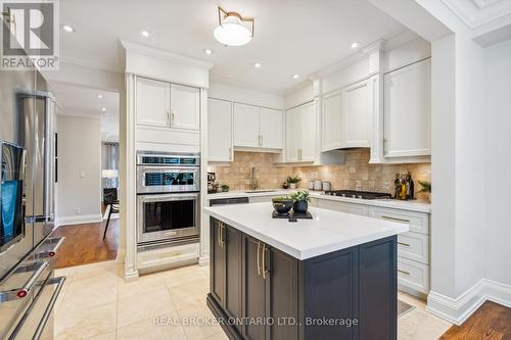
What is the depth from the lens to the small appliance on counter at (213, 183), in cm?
372.6
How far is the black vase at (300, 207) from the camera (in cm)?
179.2
